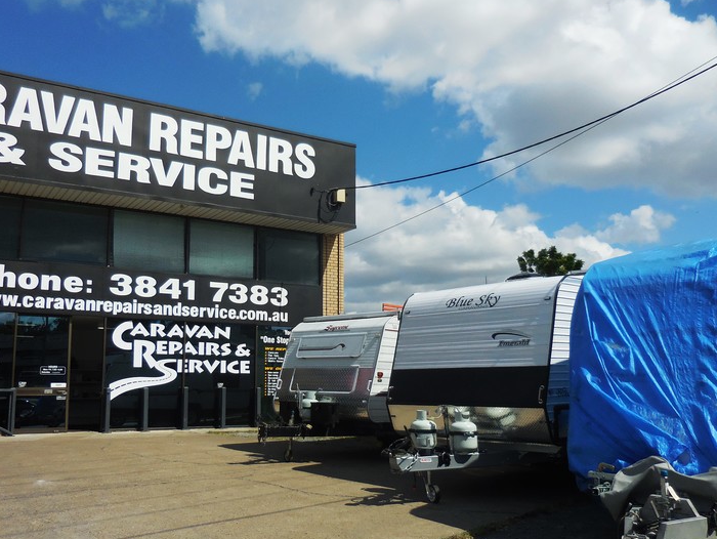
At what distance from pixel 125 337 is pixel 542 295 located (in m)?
11.3

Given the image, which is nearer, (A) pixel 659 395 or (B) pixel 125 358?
(A) pixel 659 395

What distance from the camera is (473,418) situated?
8.94 meters

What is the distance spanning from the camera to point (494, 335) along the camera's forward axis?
8944mm

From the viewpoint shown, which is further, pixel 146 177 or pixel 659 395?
pixel 146 177

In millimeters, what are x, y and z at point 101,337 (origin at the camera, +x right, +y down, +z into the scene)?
(-5895, 1566, 16639)

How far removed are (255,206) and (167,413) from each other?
548 centimetres

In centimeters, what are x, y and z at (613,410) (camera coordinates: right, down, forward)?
(224, 124, 656)

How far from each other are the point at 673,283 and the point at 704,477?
1723 mm

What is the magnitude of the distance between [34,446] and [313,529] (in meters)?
8.99

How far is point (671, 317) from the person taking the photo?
646 centimetres

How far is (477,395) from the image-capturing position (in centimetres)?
893

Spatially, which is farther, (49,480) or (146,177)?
(146,177)

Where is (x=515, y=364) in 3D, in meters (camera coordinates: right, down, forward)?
(1.81, 1.10, 8.56)

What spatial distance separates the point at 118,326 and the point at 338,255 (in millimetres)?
6401

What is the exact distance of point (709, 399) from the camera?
6016 millimetres

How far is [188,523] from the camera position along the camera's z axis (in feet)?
24.1

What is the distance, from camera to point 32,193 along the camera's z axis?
16.0m

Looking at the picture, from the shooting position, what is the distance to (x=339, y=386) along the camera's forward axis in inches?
464

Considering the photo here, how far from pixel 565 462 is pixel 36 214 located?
12753 mm

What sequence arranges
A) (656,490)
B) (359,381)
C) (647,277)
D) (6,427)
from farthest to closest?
(6,427)
(359,381)
(647,277)
(656,490)

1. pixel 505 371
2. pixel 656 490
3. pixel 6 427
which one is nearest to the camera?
pixel 656 490

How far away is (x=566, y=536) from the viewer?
6.97 meters
